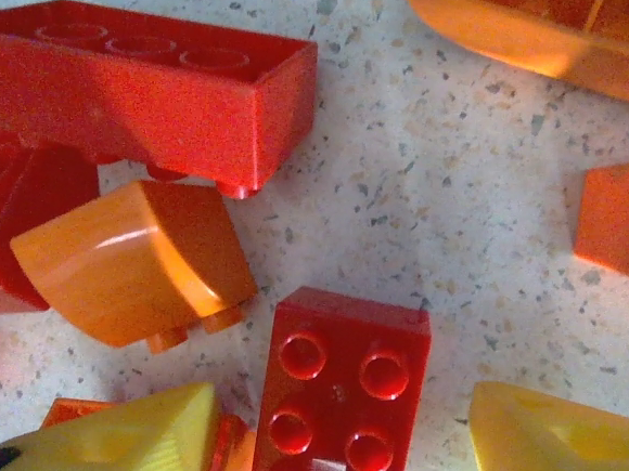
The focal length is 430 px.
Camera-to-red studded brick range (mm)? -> 83 mm, roughly.
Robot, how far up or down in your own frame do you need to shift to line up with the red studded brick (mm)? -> You need 9 mm up.
